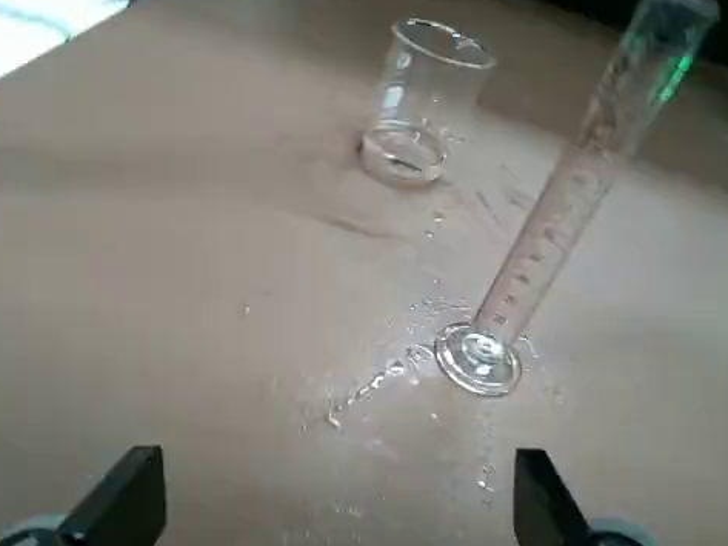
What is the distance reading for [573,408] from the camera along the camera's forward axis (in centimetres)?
38.7

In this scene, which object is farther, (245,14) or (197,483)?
(245,14)

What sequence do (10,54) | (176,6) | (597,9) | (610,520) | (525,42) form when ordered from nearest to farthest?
(610,520), (10,54), (176,6), (525,42), (597,9)

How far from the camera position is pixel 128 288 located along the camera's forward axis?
1.204 feet

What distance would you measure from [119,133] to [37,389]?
0.26 metres

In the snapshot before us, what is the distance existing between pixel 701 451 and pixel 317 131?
1.373 feet

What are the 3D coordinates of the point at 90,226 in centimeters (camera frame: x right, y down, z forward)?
(-18.2, -3.1, 39.9)

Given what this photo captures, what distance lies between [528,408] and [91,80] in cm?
47.0

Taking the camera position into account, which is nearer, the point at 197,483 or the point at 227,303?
the point at 197,483

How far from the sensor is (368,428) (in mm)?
334

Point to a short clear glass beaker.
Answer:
(422, 99)

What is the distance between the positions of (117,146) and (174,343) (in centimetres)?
21.3

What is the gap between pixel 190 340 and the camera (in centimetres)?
34.8

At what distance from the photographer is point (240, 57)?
2.201 ft

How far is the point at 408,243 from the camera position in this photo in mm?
480

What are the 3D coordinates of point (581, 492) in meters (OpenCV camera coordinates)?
(0.124, 0.125, 0.338)

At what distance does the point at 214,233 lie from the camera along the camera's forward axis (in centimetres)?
42.7

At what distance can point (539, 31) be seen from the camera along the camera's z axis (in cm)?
113.4
